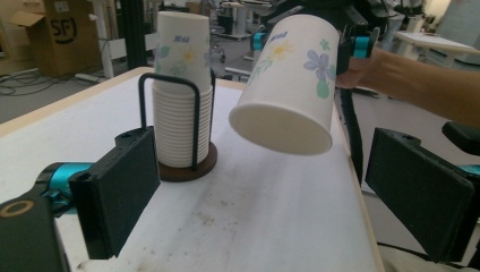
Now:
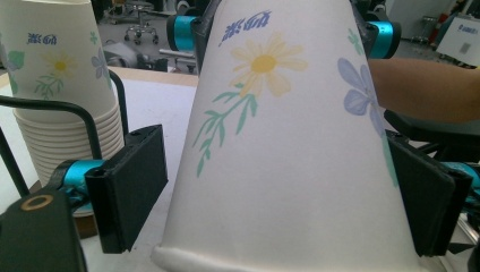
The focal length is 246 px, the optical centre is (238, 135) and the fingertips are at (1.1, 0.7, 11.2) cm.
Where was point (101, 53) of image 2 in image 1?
[208, 51]
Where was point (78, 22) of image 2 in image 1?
[202, 29]
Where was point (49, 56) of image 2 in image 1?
[183, 49]
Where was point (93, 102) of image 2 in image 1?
[200, 83]
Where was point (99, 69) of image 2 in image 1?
[206, 62]
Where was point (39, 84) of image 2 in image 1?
[173, 67]
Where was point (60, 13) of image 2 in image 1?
[194, 23]
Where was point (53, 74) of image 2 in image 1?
[183, 61]
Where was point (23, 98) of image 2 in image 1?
[163, 74]
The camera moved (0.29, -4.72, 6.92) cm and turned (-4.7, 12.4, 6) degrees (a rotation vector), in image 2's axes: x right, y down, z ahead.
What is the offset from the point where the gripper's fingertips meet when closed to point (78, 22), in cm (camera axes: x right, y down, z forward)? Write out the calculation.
In image 1: (202, 29)
Lens distortion: small
Without the rotation = (202, 29) rotated by (4.7, -12.4, -6) degrees = (129, 4)
Disparity in x = 129 - 78 = 51 px
Pixels from centre = 129 - 238 = -109 px
Depth = (focal length * move right - pixels from centre * move ahead) / disparity = (246 * 0.29 - (-109) * 6.92) / 51 = (71.34 - (-754.28)) / 51 = 825.62 / 51 = 16.2 cm
Right of the camera: about -10.7 cm
Down from the camera: about -7.5 cm
Offset = (right, down, depth) - fingertips = (-10.7, -7.5, 16.2) - (1.1, 0.7, 11.2) = (-11.8, -8.2, 5.0) cm
Between the fingers? no
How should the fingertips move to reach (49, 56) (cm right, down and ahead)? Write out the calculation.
In image 1: (183, 49)
Lens distortion: small
Without the rotation = (183, 49) rotated by (4.7, -12.4, -6) degrees = (109, 27)
Disparity in x = 109 - 49 = 60 px
Pixels from centre = 109 - 238 = -129 px
Depth = (focal length * move right - pixels from centre * move ahead) / disparity = (246 * 0.29 - (-129) * 6.92) / 60 = (71.34 - (-892.68)) / 60 = 964.02 / 60 = 16.1 cm
Right of the camera: about -12.6 cm
Down from the camera: about -5.2 cm
Offset = (right, down, depth) - fingertips = (-12.6, -5.2, 16.1) - (1.1, 0.7, 11.2) = (-13.7, -5.9, 4.9) cm
Between the fingers? no
